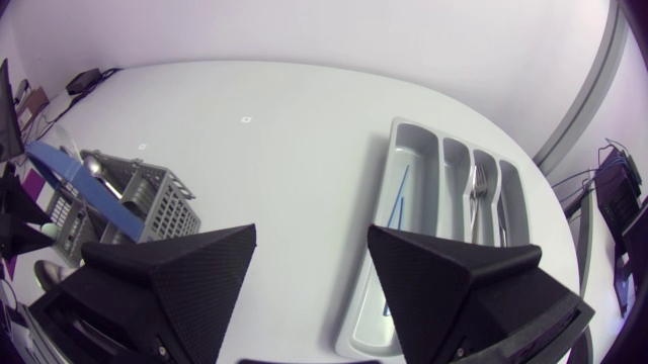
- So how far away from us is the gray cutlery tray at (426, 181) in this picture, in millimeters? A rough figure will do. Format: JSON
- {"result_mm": 342}
